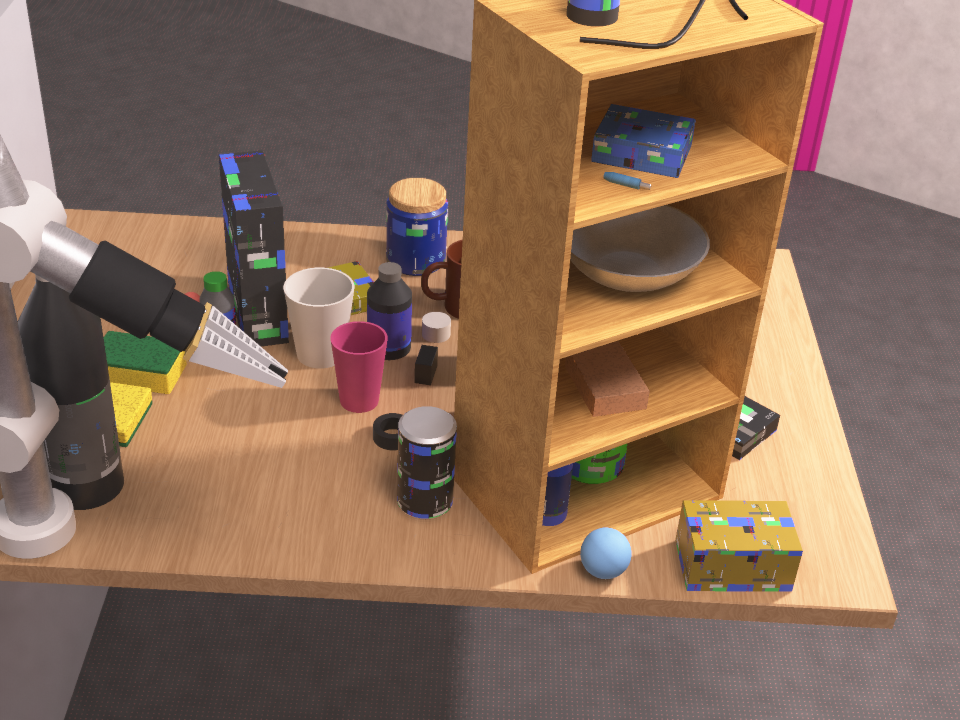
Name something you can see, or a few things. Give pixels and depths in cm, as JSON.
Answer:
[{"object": "box", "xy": [737, 546], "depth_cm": 145.8}]

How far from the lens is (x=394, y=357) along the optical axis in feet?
5.920

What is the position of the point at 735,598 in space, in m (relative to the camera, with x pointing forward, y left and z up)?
(1.484, -0.283, -0.264)

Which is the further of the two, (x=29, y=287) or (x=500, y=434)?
(x=29, y=287)

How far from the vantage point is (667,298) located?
4.622ft

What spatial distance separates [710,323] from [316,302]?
0.555 m

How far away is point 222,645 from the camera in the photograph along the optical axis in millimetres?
2420

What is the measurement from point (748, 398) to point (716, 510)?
0.271 metres

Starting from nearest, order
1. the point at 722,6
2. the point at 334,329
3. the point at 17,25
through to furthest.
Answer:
the point at 722,6 → the point at 334,329 → the point at 17,25

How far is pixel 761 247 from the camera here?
4.640ft

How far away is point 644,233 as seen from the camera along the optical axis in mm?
1481

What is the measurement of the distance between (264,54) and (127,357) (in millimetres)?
2933

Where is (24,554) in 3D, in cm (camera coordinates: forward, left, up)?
(147.1, 50.0, -21.3)

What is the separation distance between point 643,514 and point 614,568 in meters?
0.127

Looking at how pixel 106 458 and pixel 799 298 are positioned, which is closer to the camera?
pixel 106 458

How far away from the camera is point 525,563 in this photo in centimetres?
150.6

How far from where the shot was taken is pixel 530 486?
144.2cm

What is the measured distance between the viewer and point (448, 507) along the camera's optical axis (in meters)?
1.565
